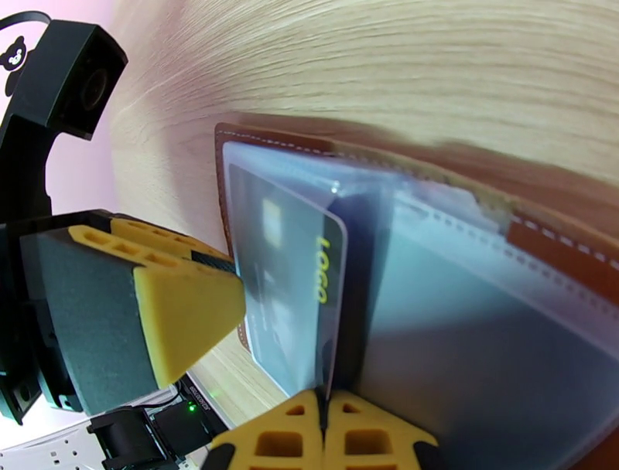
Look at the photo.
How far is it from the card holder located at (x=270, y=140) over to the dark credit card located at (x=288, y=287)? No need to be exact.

44 millimeters

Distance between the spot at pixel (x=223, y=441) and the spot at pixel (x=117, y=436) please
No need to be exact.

305 millimeters

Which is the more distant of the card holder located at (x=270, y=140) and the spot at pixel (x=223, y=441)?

the card holder located at (x=270, y=140)

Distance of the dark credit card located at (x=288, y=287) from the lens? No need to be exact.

89 millimeters

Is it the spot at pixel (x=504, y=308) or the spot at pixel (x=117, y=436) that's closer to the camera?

the spot at pixel (x=504, y=308)

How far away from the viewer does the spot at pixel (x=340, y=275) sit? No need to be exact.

71 millimeters

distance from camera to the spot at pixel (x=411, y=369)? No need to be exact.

70 millimeters

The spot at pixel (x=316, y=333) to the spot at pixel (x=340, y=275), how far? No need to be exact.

21 millimeters

